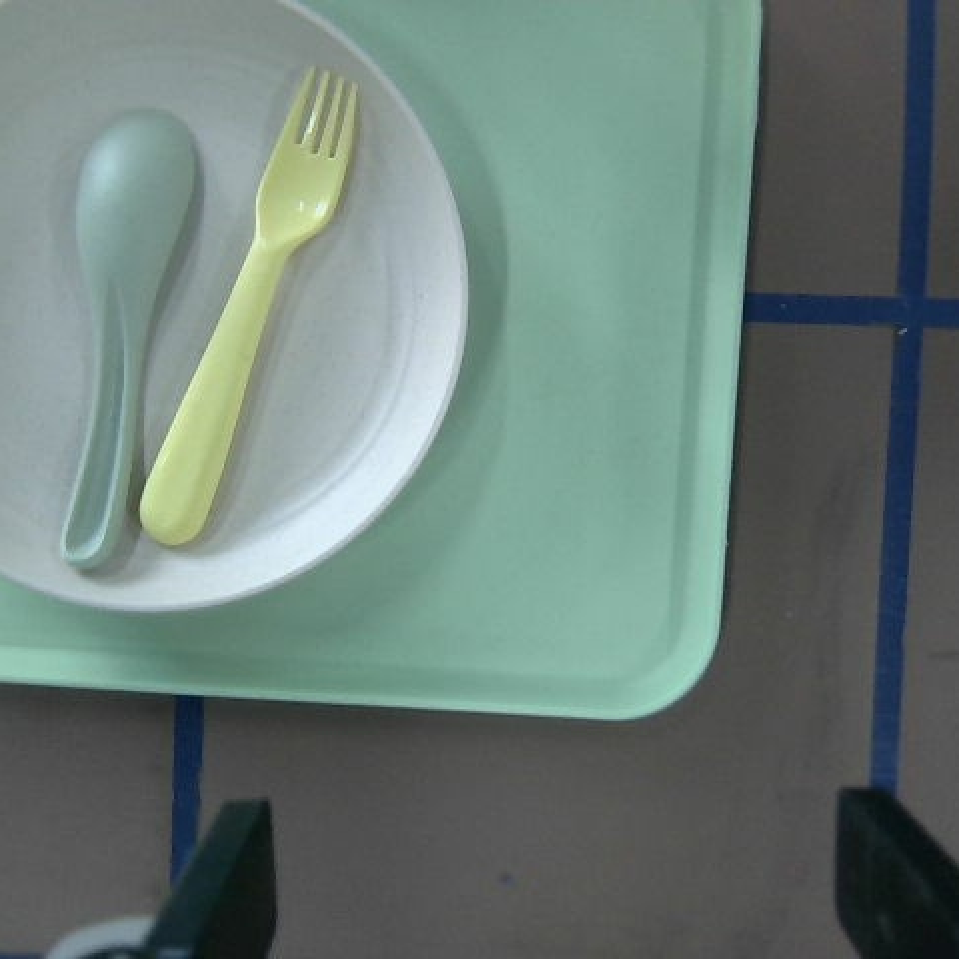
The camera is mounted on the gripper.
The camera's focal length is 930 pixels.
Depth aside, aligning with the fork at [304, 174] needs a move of 7.0 cm to the left and 14.2 cm up.
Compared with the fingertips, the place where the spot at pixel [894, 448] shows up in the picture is higher.
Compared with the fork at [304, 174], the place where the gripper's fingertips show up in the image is lower.
